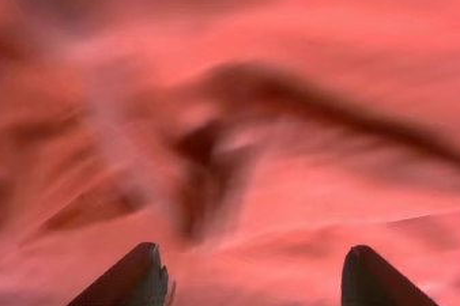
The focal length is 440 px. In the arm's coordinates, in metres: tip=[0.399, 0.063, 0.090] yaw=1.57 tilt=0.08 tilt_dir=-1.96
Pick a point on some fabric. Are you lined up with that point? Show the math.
Fabric: at (270, 97)
Spot straight below the gripper: (267, 119)
Offset right in the picture ~ 0.001 m
Offset up in the picture ~ 0.007 m
Picture right, in the arm's axes = (cos(yaw), sin(yaw)) = (cos(1.57), sin(1.57)) = (0.001, 1.000)
Picture up, in the arm's axes = (-sin(yaw), cos(yaw)) = (-1.000, 0.001)
Move = offset right * picture right + offset up * picture up = 0.001 * (0.001, 1.000) + 0.007 * (-1.000, 0.001) = (-0.007, 0.001) m
Goal = tip + move = (0.399, 0.063) + (-0.007, 0.001) = (0.392, 0.064) m
Length of the move = sqrt((-0.007)**2 + 0.001**2) = 0.007 m
Lined up (within 0.02 m)? 0.007 < 0.02, so yes
